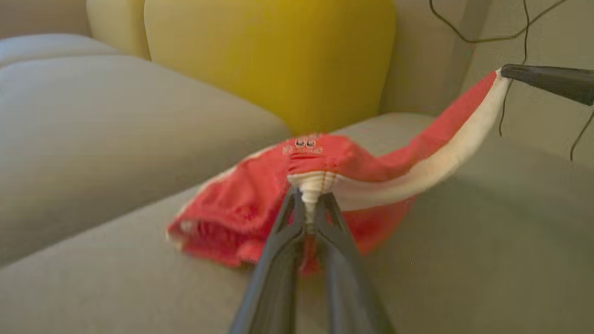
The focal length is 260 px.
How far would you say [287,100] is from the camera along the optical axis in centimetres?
67.1

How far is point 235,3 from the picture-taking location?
72.1 cm

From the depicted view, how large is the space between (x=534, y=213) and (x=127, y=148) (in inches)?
23.21

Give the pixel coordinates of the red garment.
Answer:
(234, 212)

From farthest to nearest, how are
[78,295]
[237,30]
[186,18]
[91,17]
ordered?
1. [91,17]
2. [186,18]
3. [237,30]
4. [78,295]

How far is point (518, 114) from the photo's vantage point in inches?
31.03

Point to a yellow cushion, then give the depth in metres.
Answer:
[272,50], 0.662 metres

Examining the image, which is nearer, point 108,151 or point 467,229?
point 467,229

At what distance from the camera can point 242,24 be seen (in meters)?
0.717

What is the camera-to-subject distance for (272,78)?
0.690 m

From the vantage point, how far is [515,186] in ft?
1.107

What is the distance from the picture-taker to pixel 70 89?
67.3 cm

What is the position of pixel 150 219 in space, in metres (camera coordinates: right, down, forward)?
(-0.146, 0.053, 0.262)

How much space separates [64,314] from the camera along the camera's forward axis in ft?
0.555

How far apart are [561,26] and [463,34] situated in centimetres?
29.6

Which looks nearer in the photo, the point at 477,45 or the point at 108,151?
the point at 108,151

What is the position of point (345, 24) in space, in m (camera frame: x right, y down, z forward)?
(0.107, -0.313, 0.556)

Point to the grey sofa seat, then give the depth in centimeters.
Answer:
(497,264), 21.7 centimeters

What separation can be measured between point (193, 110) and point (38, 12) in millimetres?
2261

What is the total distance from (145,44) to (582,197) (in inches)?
64.91
